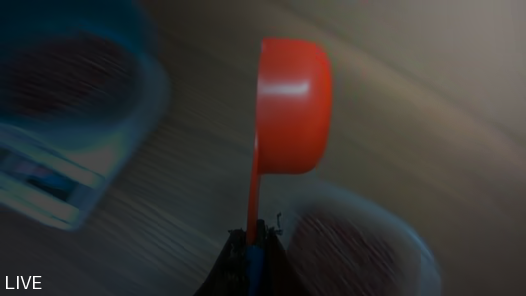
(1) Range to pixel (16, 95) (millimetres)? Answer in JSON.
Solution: {"result_mm": 263}
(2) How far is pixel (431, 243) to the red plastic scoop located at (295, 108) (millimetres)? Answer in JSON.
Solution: {"result_mm": 350}
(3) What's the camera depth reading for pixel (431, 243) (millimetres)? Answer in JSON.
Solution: {"result_mm": 343}
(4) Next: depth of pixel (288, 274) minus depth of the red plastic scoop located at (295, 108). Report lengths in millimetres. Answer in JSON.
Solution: {"result_mm": -36}
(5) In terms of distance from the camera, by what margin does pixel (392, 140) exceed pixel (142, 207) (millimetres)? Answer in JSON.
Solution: {"result_mm": 95}
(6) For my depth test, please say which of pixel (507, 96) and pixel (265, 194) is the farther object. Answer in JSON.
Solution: {"result": "pixel (507, 96)"}
